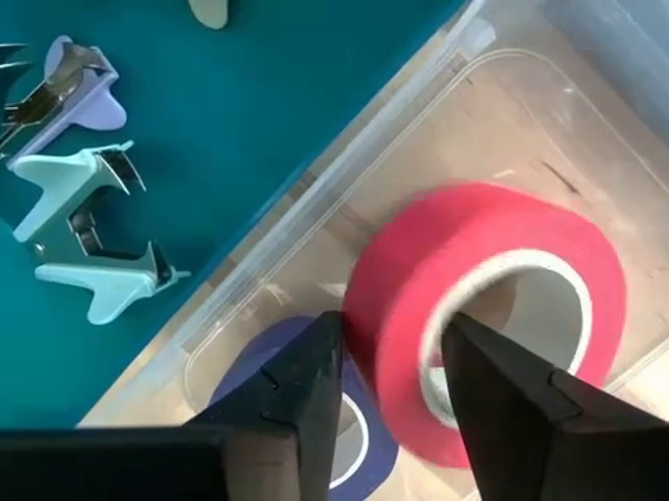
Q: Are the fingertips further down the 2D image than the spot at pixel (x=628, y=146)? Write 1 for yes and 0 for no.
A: 1.
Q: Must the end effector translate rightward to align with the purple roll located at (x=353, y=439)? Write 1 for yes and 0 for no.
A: 0
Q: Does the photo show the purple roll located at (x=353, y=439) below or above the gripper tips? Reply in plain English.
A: In the photo, the purple roll located at (x=353, y=439) is below the gripper tips.
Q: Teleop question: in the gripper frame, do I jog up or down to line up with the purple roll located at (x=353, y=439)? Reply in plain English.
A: You'd move down.
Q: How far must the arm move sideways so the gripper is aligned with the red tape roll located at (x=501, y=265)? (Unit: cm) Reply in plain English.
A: Just about 2.0 centimeters right.
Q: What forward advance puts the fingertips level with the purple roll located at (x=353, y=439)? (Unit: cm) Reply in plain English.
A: Approximately 1.6 centimeters.
